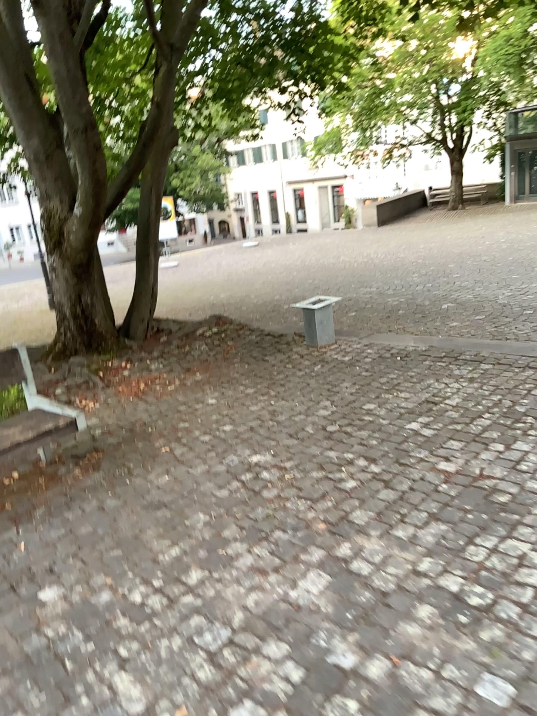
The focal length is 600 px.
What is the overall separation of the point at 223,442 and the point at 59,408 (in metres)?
0.99

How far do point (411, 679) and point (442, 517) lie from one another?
87 centimetres

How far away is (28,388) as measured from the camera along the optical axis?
137 inches

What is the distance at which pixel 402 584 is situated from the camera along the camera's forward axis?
216 centimetres

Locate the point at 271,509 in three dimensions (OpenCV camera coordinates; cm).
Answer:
(1, 72, 279)

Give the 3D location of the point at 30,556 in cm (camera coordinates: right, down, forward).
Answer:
(-106, 89, 265)

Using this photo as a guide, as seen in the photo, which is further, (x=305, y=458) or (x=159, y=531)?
(x=305, y=458)

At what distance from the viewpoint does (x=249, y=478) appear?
10.3 ft

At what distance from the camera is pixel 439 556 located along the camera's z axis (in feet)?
7.49

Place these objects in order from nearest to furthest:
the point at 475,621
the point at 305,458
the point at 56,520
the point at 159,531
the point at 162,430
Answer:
the point at 475,621
the point at 159,531
the point at 56,520
the point at 305,458
the point at 162,430

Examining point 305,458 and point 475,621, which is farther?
point 305,458

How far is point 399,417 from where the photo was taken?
366 cm

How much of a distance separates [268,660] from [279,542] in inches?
25.2

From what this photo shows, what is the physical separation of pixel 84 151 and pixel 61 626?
11.4 feet

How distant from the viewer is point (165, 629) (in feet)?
6.88

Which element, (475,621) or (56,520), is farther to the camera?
(56,520)

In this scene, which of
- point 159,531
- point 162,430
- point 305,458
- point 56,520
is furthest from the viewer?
point 162,430

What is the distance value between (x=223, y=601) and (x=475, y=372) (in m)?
2.77

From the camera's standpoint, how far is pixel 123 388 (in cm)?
491

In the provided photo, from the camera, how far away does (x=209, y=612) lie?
84.6 inches

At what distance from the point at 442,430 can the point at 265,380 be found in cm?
167

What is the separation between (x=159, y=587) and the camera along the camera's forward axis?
7.62 feet

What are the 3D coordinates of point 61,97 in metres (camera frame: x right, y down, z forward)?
(-1.52, -1.89, 4.36)
